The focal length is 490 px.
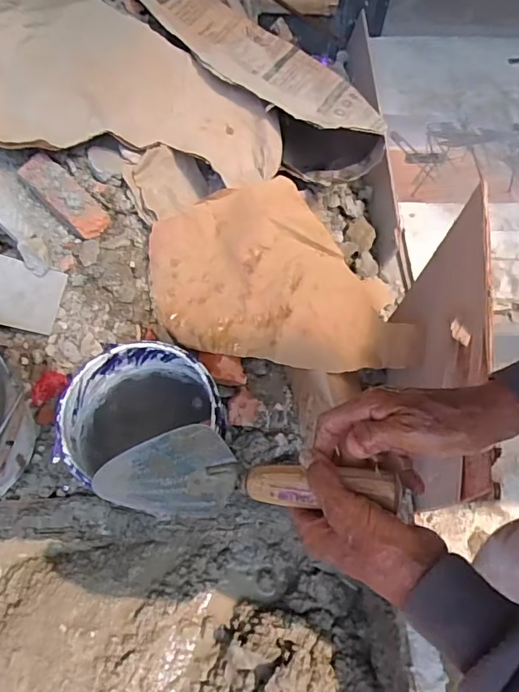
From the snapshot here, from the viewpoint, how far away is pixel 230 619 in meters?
0.807

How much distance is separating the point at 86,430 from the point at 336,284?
426 mm

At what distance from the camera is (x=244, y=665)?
2.411 ft

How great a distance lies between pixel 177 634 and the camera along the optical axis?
789 mm

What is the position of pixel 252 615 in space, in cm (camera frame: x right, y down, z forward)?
(-1.1, 43.3, 79.1)

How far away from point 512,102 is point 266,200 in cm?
96.1

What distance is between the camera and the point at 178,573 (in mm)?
828

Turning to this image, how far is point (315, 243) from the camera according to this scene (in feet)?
2.557

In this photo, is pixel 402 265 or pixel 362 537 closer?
pixel 362 537

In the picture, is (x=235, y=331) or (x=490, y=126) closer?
(x=235, y=331)

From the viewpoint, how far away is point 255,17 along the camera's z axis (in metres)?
1.247

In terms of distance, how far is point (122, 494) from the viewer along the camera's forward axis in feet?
1.519

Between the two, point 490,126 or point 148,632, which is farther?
point 490,126

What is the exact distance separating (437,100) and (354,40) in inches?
10.78

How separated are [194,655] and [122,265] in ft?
2.056

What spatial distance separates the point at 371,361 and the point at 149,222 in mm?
412

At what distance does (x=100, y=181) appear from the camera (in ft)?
2.429

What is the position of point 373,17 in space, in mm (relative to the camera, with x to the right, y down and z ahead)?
(300, -869, 1302)

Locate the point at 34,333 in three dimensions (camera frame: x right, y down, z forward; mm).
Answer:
(-336, -19, 735)

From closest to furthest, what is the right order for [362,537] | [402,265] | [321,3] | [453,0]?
[362,537] < [402,265] < [321,3] < [453,0]

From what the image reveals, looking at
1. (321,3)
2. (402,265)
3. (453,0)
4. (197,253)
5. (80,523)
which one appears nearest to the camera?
(80,523)

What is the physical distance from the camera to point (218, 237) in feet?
2.506

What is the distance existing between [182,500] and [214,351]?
31.5 centimetres
